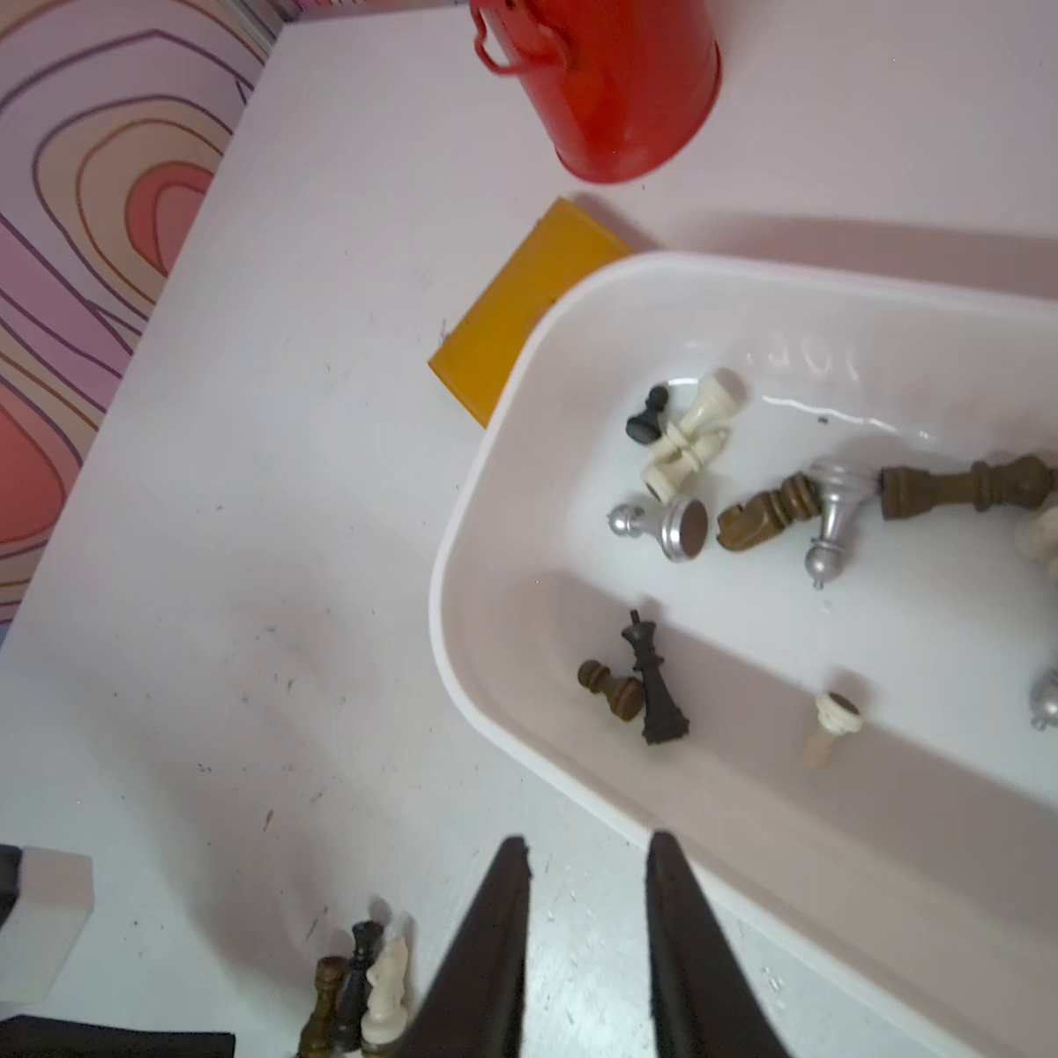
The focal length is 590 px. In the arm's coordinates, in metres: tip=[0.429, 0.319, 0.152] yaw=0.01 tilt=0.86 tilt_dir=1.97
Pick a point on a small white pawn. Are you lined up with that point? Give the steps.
Small white pawn: at (840, 718)
Spot straight below the gripper: (744, 792)
Gap right in the picture ≈ 0.036 m
Gap up in the picture ≈ 0.025 m
Picture right, in the arm's axes = (cos(yaw), sin(yaw)) = (cos(0.01), sin(0.01)) = (1.000, 0.010)
Picture up, in the arm's axes = (-sin(yaw), cos(yaw)) = (-0.010, 1.000)
Move = gap right · picture right + gap up · picture up = 0.036 · (1.000, 0.010) + 0.025 · (-0.010, 1.000) = (0.036, 0.025) m
Goal = tip + move = (0.429, 0.319) + (0.036, 0.025) = (0.465, 0.344) m
Length of the move = √(0.036² + 0.025²) = 0.044 m
Lined up (within 0.02 m)? 0.044 ≥ 0.02, so no
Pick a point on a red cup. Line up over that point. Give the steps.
Red cup: at (616, 63)
Spot straight below the gripper: (744, 792)
Gap right in the picture ≈ -0.025 m
Gap up in the picture ≈ 0.282 m
Picture right, in the arm's axes = (cos(yaw), sin(yaw)) = (cos(0.01), sin(0.01)) = (1.000, 0.010)
Picture up, in the arm's axes = (-sin(yaw), cos(yaw)) = (-0.010, 1.000)
Move = gap right · picture right + gap up · picture up = -0.025 · (1.000, 0.010) + 0.282 · (-0.010, 1.000) = (-0.028, 0.282) m
Goal = tip + move = (0.429, 0.319) + (-0.028, 0.282) = (0.401, 0.601) m
Length of the move = √((-0.028)² + 0.282²) = 0.283 m
Lined up before moving (within 0.02 m)? 0.283 ≥ 0.02, so no
